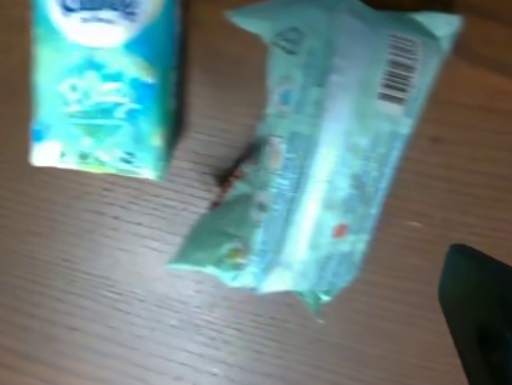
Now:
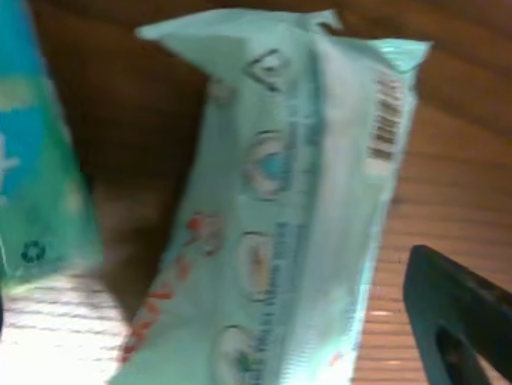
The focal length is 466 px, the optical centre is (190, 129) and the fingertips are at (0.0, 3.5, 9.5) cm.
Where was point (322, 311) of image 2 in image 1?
[325, 192]
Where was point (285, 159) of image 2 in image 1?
[297, 94]
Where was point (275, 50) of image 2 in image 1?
[295, 28]
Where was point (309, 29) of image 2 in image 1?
[335, 10]
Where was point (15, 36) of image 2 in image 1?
[163, 42]
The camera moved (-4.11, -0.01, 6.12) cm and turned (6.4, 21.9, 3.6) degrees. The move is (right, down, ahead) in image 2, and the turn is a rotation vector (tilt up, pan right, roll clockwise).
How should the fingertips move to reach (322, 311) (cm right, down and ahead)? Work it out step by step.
Same point in image 1: (325, 192)
Lens distortion: small
Corrected for the turn = (325, 192) rotated by (-6.4, -21.9, -3.6) degrees = (149, 240)
Shift in x = 149 - 322 = -173 px
Pixels from centre = 149 - 190 = -41 px
Depth = (focal length * move right - pixels from centre * move ahead) / shift = (466 * (-4.11) - (-41) * 6.12) / (-173) = (-1915.26 - (-250.92)) / (-173) = -1664.34 / (-173) = 9.6 cm
Right of the camera = (x - centre x) * depth / focal length = (322 - 190) * 9.6 / 466 = 2.7 cm
Down from the camera = (y - centre y) * depth / focal length = (311 - 129) * 9.6 / 466 = 3.7 cm
From the fingertips = (right, down, depth) - fingertips = (2.7, 3.7, 9.6) - (0.0, 3.5, 9.5) = (2.7, 0.2, 0.1) cm
If I closed now, would that point be between the fingertips? maybe
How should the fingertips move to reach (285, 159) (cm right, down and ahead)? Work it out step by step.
Same point in image 1: (297, 94)
Lens distortion: small
Corrected for the turn = (297, 94) rotated by (-6.4, -21.9, -3.6) degrees = (116, 146)
Shift in x = 116 - 285 = -169 px
Pixels from centre = 116 - 190 = -74 px
Depth = (focal length * move right - pixels from centre * move ahead) / shift = (466 * (-4.11) - (-74) * 6.12) / (-169) = (-1915.26 - (-452.88)) / (-169) = -1462.38 / (-169) = 8.7 cm
Right of the camera = (x - centre x) * depth / focal length = (285 - 190) * 8.7 / 466 = 1.8 cm
Down from the camera = (y - centre y) * depth / focal length = (159 - 129) * 8.7 / 466 = 0.6 cm
From the fingertips = (right, down, depth) - fingertips = (1.8, 0.6, 8.7) - (0.0, 3.5, 9.5) = (1.8, -2.9, -0.8) cm
If I closed now, would that point be between the fingertips? no
